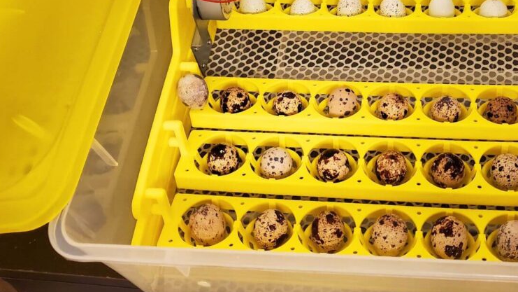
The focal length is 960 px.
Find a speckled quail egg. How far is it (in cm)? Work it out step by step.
Position in the image: (389, 235)
Edge pixels: (386, 255), (391, 213)
Size in pixels = √((391 − 386)² + (255 − 213)²) = 42 px
Physical size ≈ 2.9 cm
Depth = focal length × physical size / size in pixels = 960 × 2.9 / 42 = 66.3 cm
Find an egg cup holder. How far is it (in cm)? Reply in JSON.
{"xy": [419, 171], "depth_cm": 68.1}
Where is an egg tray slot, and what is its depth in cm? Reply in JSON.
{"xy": [422, 224], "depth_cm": 66.1}
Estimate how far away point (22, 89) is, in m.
0.59
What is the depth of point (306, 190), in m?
0.68
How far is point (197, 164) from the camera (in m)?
0.70
